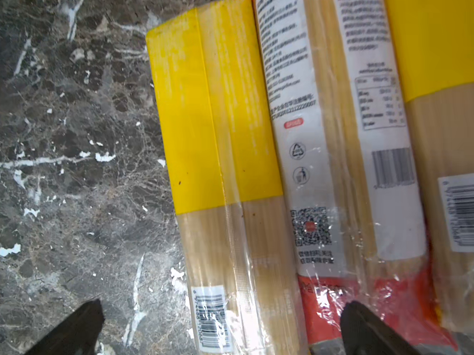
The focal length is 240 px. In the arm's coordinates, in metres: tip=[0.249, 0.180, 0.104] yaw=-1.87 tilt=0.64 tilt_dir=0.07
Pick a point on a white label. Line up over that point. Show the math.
White label: at (362, 16)
Going straight down, the gripper lands at: (242, 274)
Error right in the image ~ 0.077 m
Error up in the image ~ 0.146 m
Image right, in the arm's axes = (cos(yaw), sin(yaw)) = (cos(-1.87), sin(-1.87)) = (-0.295, -0.956)
Image up, in the arm's axes = (-sin(yaw), cos(yaw)) = (0.956, -0.295)
Move = error right * image right + error up * image up = 0.077 * (-0.295, -0.956) + 0.146 * (0.956, -0.295) = (0.117, -0.117) m
New position = tip + move = (0.249, 0.180) + (0.117, -0.117) = (0.366, 0.063) m
Length of the move = sqrt(0.117**2 + (-0.117)**2) = 0.165 m
Already lined up (within 0.02 m)? 0.165 >= 0.02, so no
